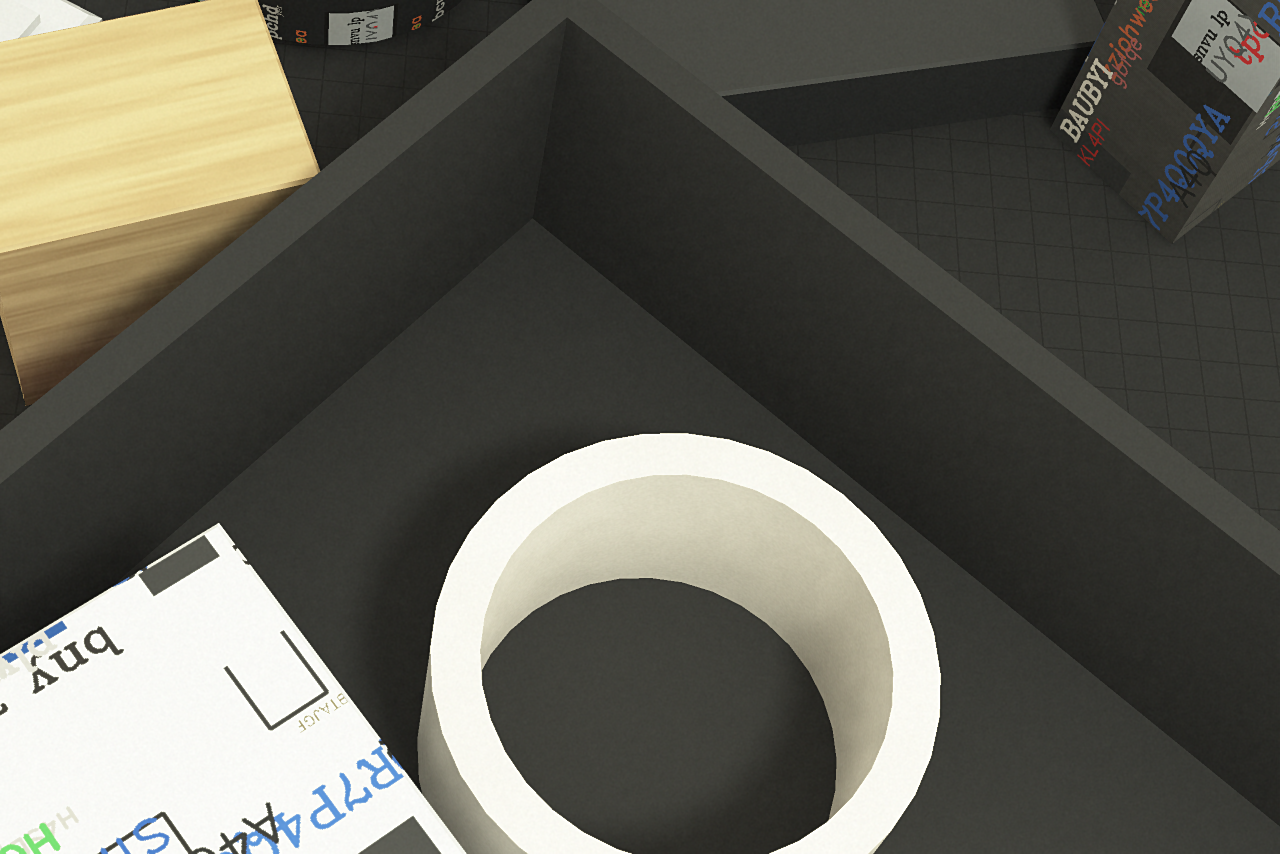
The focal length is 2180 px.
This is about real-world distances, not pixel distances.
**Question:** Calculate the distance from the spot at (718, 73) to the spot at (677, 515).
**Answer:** 11.6 centimetres

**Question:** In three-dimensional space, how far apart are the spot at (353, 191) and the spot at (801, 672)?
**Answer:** 13.6 centimetres

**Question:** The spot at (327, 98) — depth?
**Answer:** 50.5 centimetres

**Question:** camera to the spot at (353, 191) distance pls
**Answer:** 40.4 centimetres

